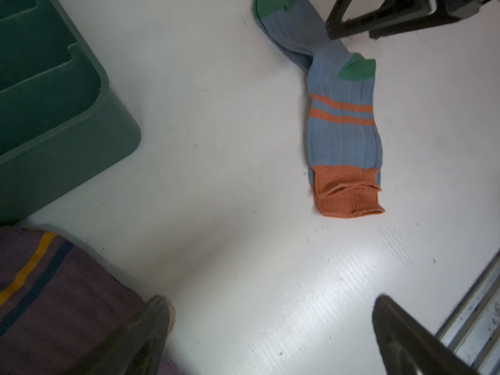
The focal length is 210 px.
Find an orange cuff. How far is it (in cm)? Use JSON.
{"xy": [346, 187], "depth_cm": 24.2}
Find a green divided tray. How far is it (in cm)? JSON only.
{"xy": [53, 157], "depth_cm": 16.5}
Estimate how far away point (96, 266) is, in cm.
19.5
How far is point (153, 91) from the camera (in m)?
0.250
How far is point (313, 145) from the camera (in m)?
0.252
